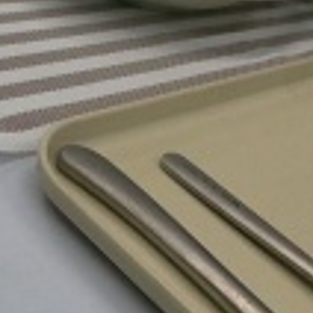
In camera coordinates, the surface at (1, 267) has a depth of 7.6 in.
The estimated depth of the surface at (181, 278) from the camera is 8.3 in.
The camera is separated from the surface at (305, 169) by 11.8 in.
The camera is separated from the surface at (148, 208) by 9.0 in.
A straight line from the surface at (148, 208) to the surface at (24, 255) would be 1.9 in long.
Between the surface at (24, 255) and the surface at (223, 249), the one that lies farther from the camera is the surface at (223, 249).
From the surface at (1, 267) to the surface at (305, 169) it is 6.2 in.
